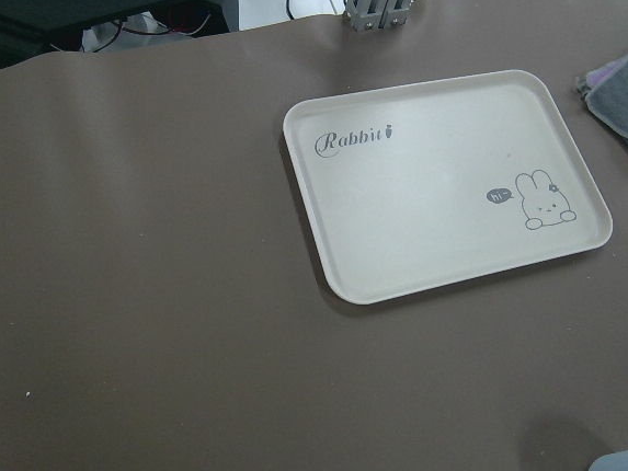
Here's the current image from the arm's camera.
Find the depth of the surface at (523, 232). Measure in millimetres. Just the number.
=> 512
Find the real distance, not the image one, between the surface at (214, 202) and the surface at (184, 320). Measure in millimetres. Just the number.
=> 116
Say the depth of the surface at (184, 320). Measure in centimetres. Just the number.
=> 43.7
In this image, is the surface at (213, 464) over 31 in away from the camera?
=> No.
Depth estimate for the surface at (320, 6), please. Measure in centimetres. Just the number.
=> 73.6
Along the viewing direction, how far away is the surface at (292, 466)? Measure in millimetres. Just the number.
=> 404
